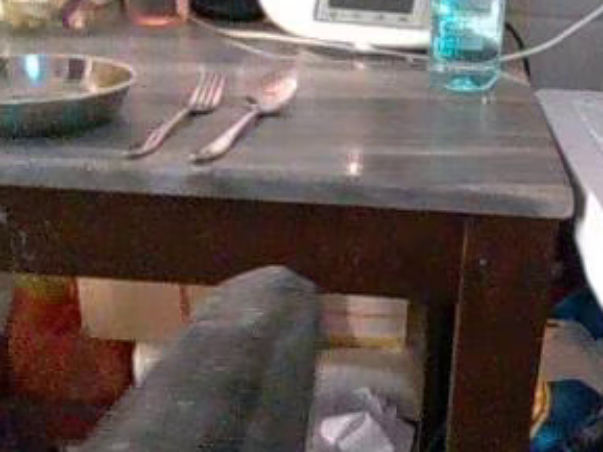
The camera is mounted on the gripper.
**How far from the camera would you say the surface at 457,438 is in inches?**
25.1 in

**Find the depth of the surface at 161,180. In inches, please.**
22.6 in

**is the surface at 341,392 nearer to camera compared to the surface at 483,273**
no

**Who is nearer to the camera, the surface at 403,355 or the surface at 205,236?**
the surface at 205,236

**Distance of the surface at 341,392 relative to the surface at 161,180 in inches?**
23.4 in

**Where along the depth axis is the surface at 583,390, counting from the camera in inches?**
35.1 in

